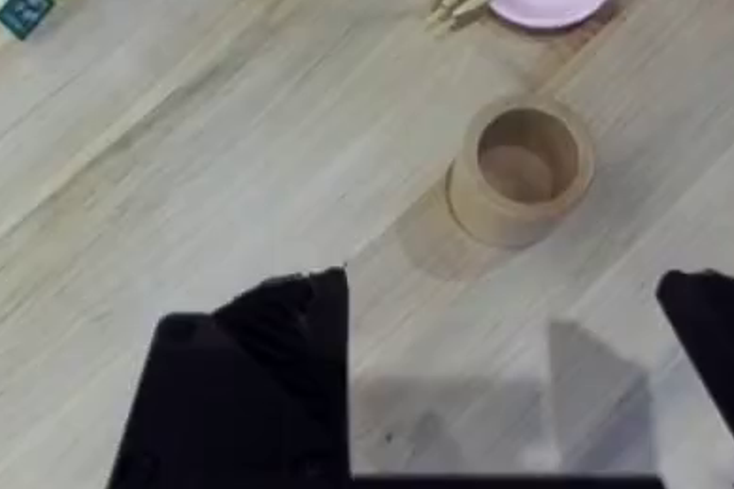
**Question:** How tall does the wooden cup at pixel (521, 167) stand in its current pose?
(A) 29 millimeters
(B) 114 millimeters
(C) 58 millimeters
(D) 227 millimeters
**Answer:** (C)

